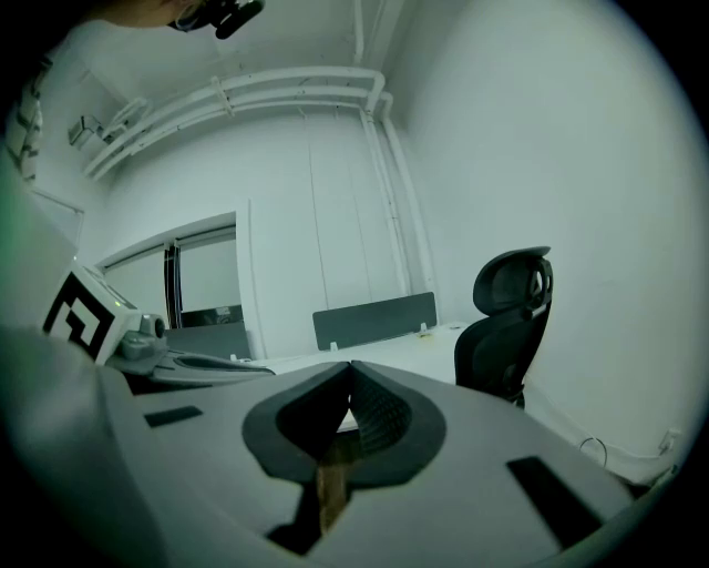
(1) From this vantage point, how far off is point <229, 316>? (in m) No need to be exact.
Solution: 1.12 m from the camera.
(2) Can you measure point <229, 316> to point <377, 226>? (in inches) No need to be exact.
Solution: About 52 in.
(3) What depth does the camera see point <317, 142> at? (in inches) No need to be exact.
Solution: Somewhere near 46 in.
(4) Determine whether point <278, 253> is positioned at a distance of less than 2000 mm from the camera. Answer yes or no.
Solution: yes
